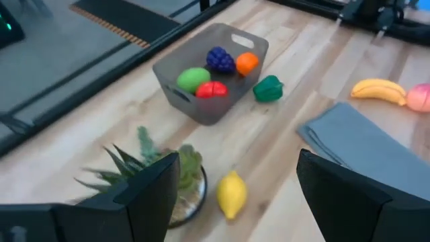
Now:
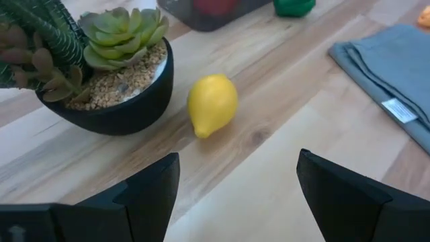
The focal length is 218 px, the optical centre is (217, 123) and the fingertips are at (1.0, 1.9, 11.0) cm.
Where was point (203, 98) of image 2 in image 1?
[226, 194]
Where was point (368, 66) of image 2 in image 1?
[322, 142]
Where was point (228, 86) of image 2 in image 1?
[239, 181]
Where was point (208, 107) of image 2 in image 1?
[230, 200]
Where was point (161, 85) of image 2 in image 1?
[204, 196]
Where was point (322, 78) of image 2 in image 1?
[295, 153]
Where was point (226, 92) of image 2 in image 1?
[239, 187]
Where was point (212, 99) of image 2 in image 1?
[231, 194]
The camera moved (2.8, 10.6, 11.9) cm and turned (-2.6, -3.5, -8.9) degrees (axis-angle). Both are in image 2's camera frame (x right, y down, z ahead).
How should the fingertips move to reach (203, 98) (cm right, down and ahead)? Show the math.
Match in image 1: (226, 194)
Lens distortion: small
Without the rotation = (226, 194) rotated by (2.6, 3.5, 8.9) degrees = (229, 185)
Shift in y = 185 - 98 = 87 px
Pixels from centre = 185 - 123 = 62 px
Depth = (focal length × move down - pixels from centre × move ahead) / shift = (218 × 10.6 - 62 × 11.9) / 87 = (2310.8 - 737.8) / 87 = 1573 / 87 = 18.1 cm
Right of the camera = (x - centre x) × depth / focal length = (203 - 217) × 18.1 / 218 = -1.2 cm
Down from the camera = (y - centre y) × depth / focal length = (98 - 123) × 18.1 / 218 = -2.1 cm
From the fingertips = (right, down, depth) - fingertips = (-1.2, -2.1, 18.1) - (1.0, 1.9, 11.0) = (-2.2, -4.0, 7.1) cm
Between the fingers? no
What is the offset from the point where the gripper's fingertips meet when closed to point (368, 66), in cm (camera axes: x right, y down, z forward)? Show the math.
Match in image 1: (322, 142)
Lens distortion: small
Without the rotation = (322, 142) rotated by (2.6, 3.5, 8.9) degrees = (335, 150)
Shift in y = 150 - 66 = 84 px
Pixels from centre = 150 - 123 = 27 px
Depth = (focal length × move down - pixels from centre × move ahead) / shift = (218 × 10.6 - 27 × 11.9) / 84 = (2310.8 - 321.3) / 84 = 1989.5 / 84 = 23.7 cm
Right of the camera ≈ 16.6 cm
Down from the camera ≈ -6.2 cm
From the fingertips = (right, down, depth) - fingertips = (16.6, -6.2, 23.7) - (1.0, 1.9, 11.0) = (15.6, -8.1, 12.7) cm
Between the fingers? no
